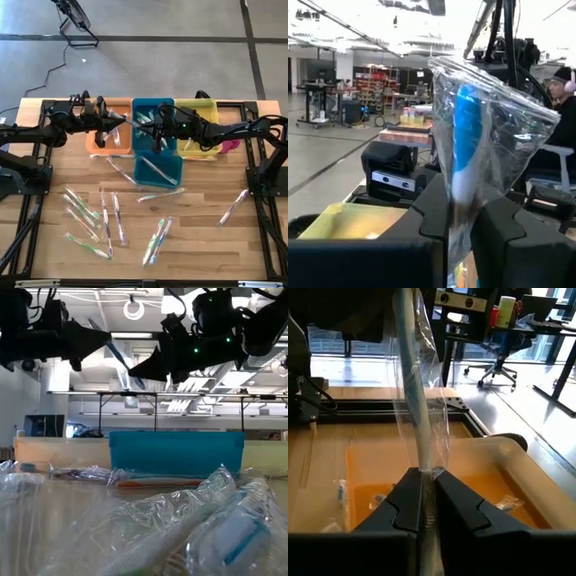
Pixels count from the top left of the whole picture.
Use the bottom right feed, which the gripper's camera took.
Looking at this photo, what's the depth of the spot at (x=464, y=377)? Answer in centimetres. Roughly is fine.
335 cm
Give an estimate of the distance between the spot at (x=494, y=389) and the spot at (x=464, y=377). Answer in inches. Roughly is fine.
17 in
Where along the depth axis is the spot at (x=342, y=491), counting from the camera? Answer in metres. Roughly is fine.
0.34 m
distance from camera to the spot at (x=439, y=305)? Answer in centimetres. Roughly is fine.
19 cm
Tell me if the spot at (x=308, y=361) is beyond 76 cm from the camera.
No
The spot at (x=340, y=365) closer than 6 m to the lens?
Yes
